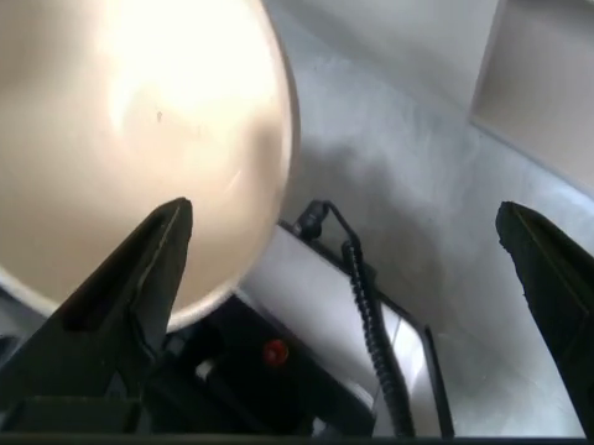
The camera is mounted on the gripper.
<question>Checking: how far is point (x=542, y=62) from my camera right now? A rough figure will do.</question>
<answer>I'd say 49 centimeters.</answer>
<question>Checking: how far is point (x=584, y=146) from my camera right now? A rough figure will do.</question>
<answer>I'd say 48 centimeters.</answer>
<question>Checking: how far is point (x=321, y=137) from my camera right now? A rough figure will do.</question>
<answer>I'd say 72 centimeters.</answer>
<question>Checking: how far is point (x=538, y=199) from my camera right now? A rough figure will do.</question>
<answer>I'd say 59 centimeters.</answer>
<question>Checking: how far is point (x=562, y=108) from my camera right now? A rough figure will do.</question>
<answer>I'd say 48 centimeters.</answer>
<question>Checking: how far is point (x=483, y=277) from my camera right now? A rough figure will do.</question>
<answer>I'd say 62 centimeters.</answer>
